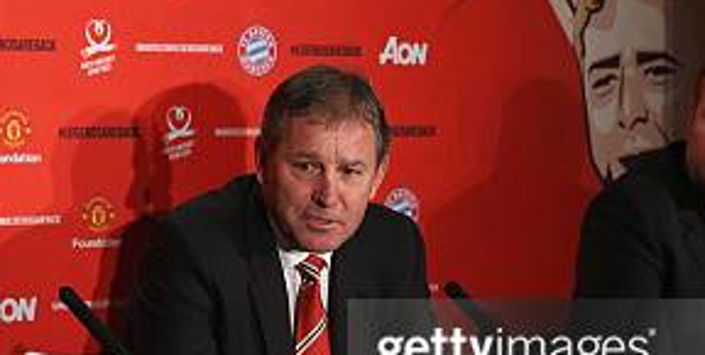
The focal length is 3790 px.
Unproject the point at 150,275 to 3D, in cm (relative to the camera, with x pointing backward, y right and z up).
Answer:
(-680, -36, -18)

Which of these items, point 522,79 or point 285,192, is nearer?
point 285,192

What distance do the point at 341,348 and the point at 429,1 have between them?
2862 millimetres

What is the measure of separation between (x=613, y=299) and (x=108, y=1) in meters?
1.64

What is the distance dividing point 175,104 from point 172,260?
7.43ft

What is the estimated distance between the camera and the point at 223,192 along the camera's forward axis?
7036 mm

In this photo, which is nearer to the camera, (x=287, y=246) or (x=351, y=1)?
(x=287, y=246)

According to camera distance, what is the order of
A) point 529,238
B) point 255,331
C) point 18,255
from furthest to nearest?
point 529,238, point 18,255, point 255,331

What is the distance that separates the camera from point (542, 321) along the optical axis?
10.2m

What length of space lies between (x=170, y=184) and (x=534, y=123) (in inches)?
55.9

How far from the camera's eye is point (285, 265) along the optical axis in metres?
6.98

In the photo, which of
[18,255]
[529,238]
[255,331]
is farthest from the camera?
[529,238]

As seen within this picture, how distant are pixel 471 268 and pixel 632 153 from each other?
26.7 inches

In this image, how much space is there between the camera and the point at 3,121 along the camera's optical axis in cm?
847

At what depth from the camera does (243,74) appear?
913cm

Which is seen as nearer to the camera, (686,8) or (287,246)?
(287,246)

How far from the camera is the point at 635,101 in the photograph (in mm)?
10306

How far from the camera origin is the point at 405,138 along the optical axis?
966 cm

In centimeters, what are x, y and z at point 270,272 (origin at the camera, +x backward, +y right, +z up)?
(-682, -15, -17)

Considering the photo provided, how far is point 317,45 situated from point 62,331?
41.9 inches

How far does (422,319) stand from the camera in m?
7.12

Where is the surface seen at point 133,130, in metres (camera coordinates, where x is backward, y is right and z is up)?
(-8.86, -0.51, 0.11)

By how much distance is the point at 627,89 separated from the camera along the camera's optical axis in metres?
10.3
